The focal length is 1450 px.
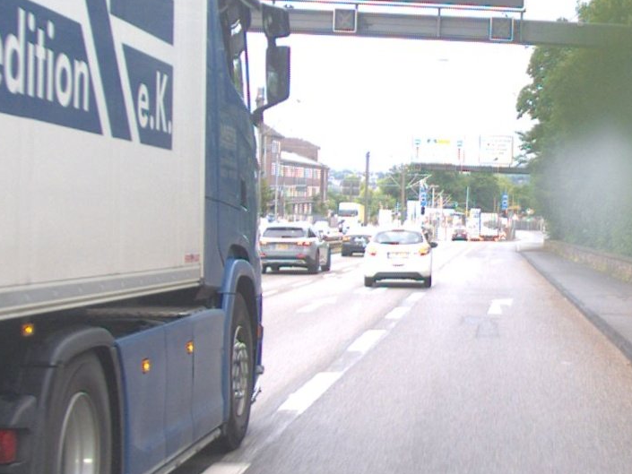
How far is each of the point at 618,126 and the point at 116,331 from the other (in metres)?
34.3

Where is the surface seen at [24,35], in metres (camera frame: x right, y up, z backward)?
(-1.05, 0.70, -5.50)

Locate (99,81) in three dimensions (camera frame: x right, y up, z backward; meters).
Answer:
(-0.90, 0.62, -6.32)

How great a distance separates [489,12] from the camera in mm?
30894

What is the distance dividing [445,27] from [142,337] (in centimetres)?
2488

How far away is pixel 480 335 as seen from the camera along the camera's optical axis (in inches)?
818

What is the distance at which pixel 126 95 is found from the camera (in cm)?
677

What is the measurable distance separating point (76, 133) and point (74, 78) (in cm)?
21

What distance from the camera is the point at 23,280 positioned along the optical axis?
547 cm

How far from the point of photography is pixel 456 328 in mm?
22013

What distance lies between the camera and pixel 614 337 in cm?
1947

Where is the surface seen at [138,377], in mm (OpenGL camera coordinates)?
(-846, -651, -7247)

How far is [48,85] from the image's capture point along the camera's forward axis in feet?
18.8

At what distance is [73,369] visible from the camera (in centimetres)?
626

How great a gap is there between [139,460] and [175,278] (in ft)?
3.02

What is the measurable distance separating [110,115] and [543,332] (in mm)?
15188

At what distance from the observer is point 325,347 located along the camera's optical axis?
61.0 feet

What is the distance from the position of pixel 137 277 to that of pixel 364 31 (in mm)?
25296
